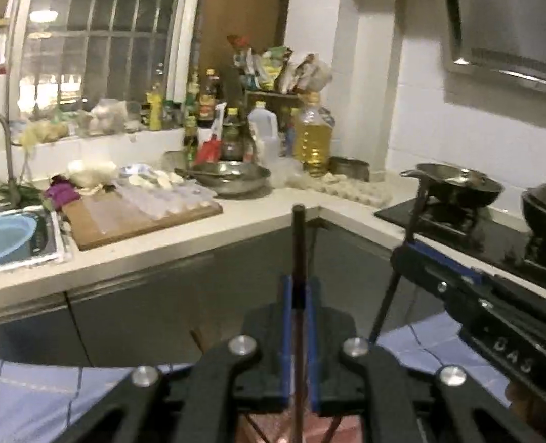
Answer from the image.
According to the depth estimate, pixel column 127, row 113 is 39.9 inches from the camera.
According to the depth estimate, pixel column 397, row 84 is 46.3 inches from the camera.
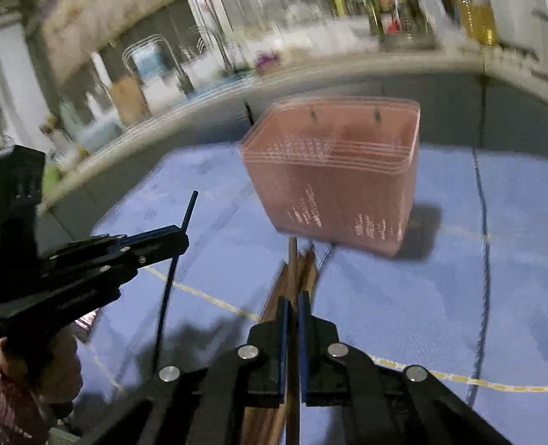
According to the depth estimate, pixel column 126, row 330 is 10.3 inches from the camera.
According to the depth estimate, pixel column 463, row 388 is 4.5 inches from the camera.
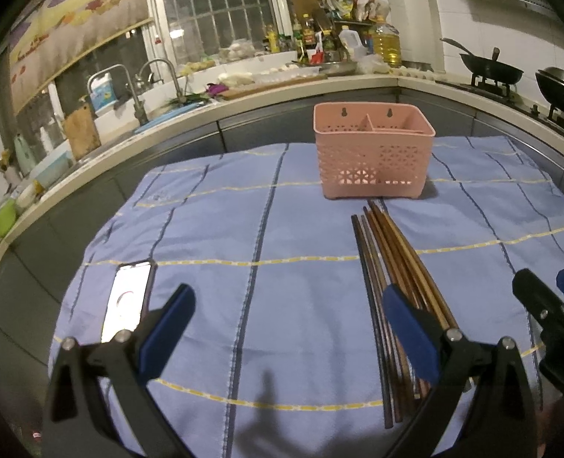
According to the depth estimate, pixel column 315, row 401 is 5.8 inches from the camera.
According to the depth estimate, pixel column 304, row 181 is 14.4 inches from the camera.
